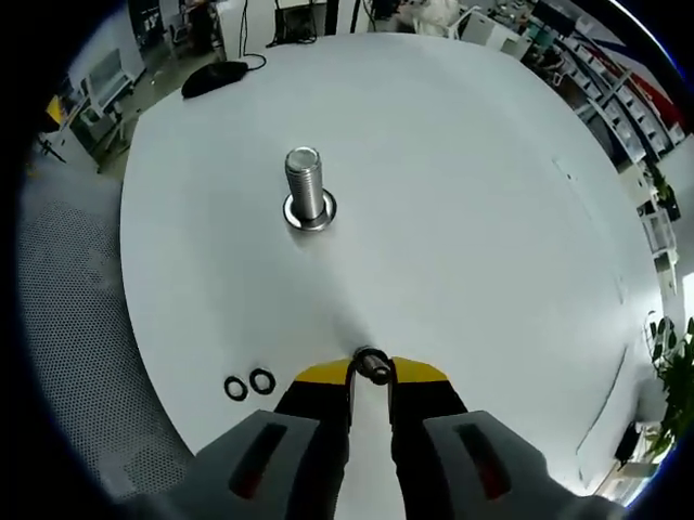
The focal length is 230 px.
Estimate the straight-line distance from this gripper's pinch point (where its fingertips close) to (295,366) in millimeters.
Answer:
59

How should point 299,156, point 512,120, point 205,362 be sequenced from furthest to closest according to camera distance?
point 512,120, point 205,362, point 299,156

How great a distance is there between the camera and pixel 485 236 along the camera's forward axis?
0.182m

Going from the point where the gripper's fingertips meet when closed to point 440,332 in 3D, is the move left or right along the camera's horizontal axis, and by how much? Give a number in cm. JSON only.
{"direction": "right", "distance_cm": 4.6}

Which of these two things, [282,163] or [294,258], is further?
[282,163]

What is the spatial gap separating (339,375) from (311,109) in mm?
248

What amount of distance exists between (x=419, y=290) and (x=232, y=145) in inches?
8.72

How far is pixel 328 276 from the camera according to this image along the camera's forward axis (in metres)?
0.157

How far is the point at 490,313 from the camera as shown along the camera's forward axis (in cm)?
16.1

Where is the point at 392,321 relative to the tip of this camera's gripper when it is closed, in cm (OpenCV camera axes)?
(1.0, -1.2, 2.5)

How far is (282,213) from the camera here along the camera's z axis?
6.59 inches

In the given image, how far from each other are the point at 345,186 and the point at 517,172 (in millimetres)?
212

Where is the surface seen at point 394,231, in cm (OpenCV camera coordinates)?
(2.5, -2.1, 17.3)

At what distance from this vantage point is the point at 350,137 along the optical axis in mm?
199

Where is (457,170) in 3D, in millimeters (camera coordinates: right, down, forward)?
(94, -87, 201)

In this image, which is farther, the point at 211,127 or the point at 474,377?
the point at 211,127

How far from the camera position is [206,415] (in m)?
0.113

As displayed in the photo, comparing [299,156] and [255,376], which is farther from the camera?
[255,376]

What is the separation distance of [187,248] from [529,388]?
0.327 m

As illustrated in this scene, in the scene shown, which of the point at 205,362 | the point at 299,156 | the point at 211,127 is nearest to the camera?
the point at 299,156

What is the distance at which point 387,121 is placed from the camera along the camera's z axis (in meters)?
0.212

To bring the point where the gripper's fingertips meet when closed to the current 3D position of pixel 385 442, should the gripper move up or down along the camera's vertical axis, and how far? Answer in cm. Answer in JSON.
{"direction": "down", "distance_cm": 7.7}

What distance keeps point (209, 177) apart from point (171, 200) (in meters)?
0.048

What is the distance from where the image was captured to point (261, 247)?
6.21 inches

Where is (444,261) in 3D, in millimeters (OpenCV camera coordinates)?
(64, 3, 170)

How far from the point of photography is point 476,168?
207 mm

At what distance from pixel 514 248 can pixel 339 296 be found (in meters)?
0.166
